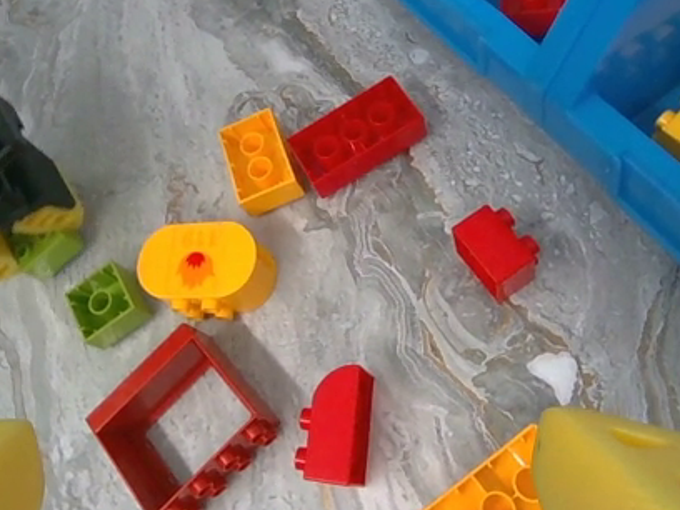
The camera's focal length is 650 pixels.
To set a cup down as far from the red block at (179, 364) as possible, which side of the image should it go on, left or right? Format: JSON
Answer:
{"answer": "right"}
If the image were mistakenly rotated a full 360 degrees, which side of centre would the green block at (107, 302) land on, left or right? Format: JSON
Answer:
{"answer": "left"}
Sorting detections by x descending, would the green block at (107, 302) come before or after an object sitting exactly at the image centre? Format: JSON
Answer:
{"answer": "after"}
